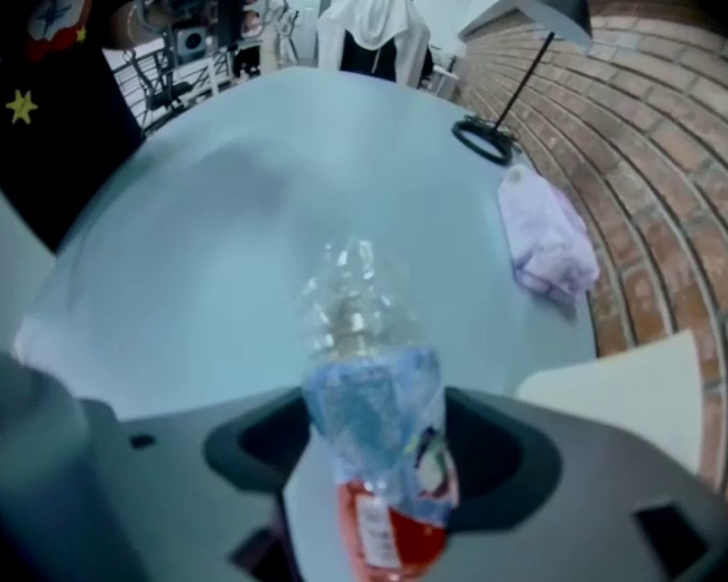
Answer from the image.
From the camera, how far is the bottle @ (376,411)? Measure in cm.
6.5 cm

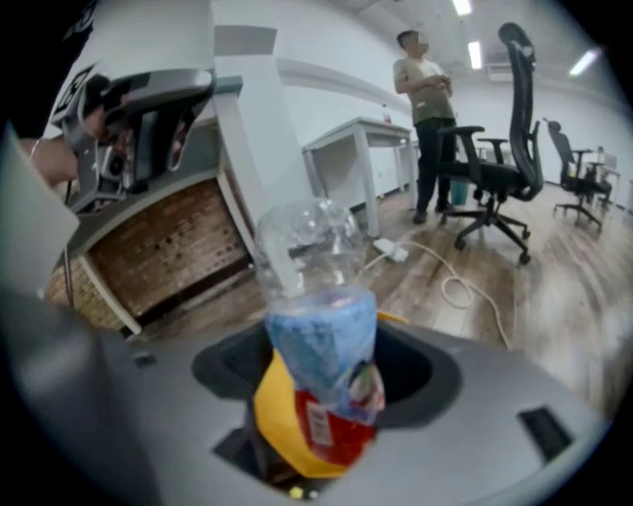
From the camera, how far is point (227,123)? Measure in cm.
21.1 cm

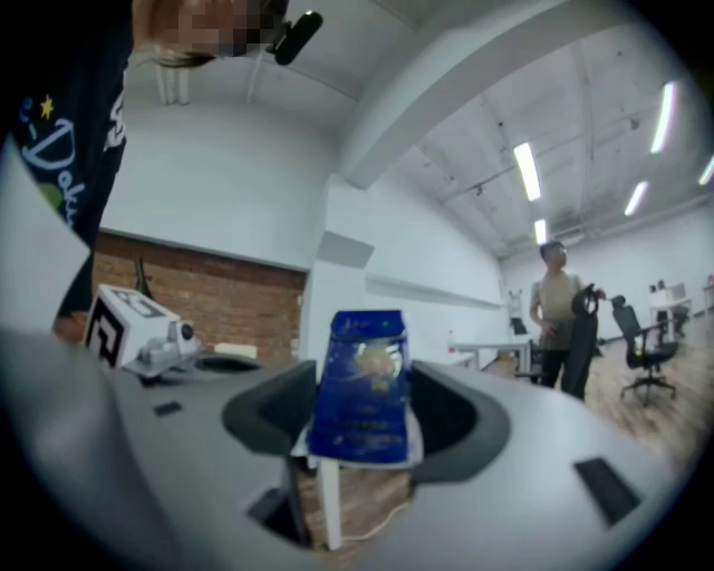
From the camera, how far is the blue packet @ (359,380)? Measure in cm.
9.7 cm

